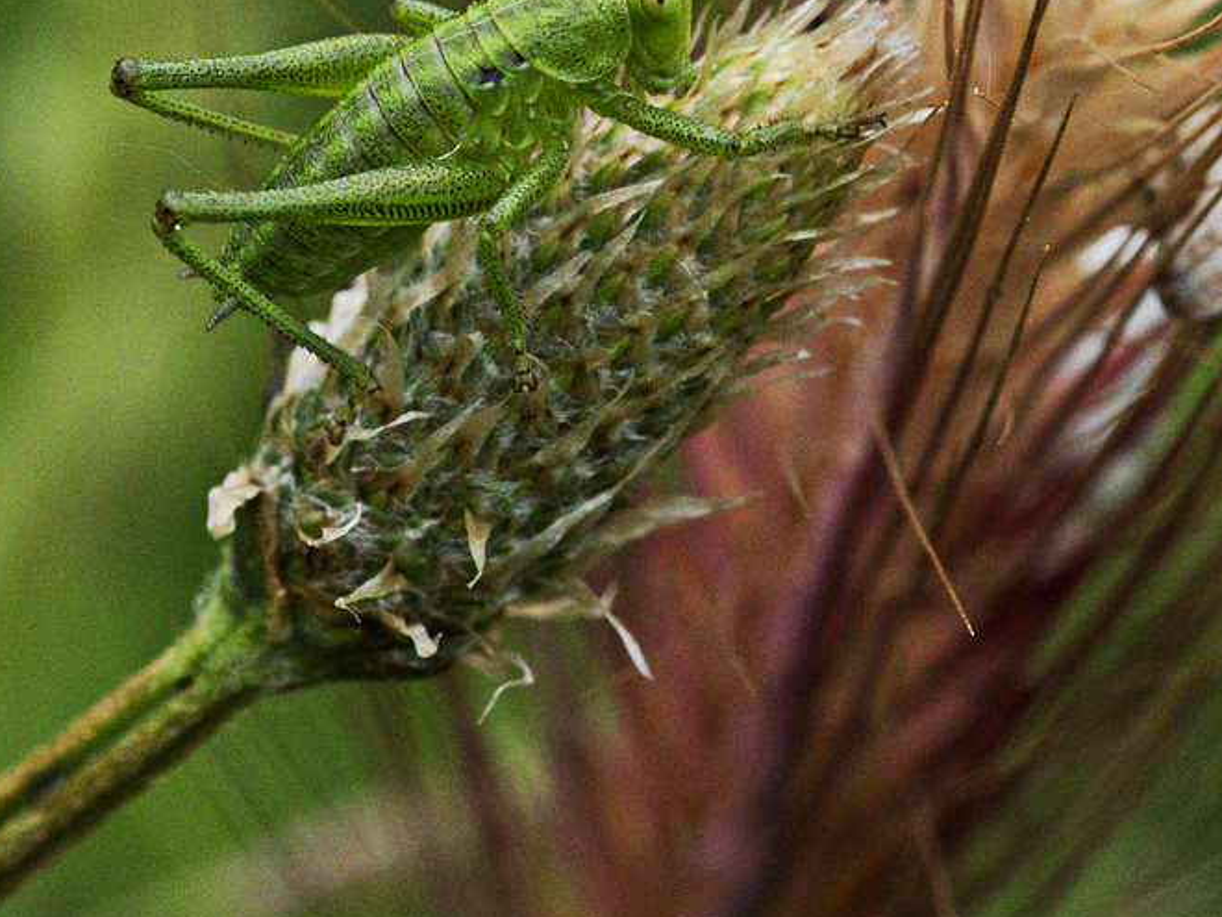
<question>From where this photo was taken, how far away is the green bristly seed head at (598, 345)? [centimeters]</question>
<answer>7.8</answer>
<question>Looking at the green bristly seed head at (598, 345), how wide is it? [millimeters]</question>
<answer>10</answer>
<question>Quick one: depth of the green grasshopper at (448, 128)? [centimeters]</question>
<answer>8.5</answer>
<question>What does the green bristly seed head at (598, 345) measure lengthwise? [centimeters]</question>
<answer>2.3</answer>
